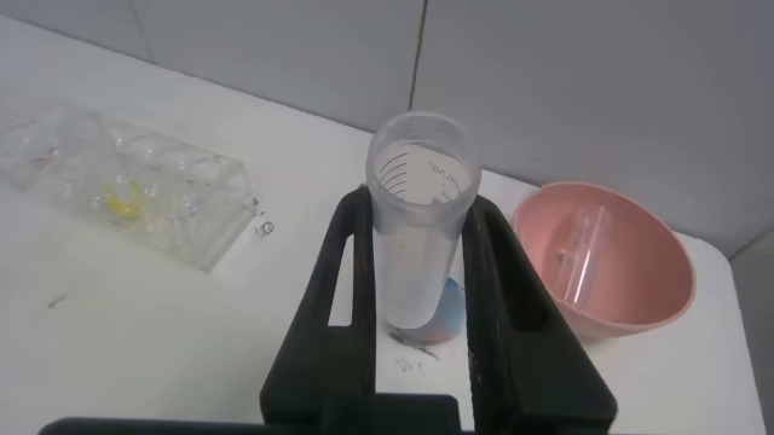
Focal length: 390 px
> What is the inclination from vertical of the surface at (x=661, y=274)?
19 deg.
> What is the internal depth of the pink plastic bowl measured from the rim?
2.7 in.
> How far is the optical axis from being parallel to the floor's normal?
40 deg.
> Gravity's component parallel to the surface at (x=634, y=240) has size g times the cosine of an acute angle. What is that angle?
22 deg.
